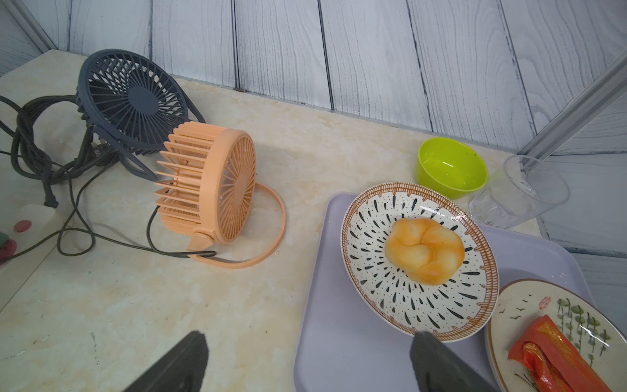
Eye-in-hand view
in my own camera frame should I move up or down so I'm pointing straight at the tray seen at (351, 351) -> down
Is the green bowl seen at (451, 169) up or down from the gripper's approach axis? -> down
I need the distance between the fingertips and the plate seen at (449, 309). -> 0.248 m
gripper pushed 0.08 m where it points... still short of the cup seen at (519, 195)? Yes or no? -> yes
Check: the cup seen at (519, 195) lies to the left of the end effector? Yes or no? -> no
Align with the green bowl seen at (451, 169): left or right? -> right
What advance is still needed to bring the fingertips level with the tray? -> 0.095 m
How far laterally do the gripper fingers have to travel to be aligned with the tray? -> 0.045 m right
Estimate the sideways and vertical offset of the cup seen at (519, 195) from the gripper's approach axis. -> 0.272 m right / 0.025 m down
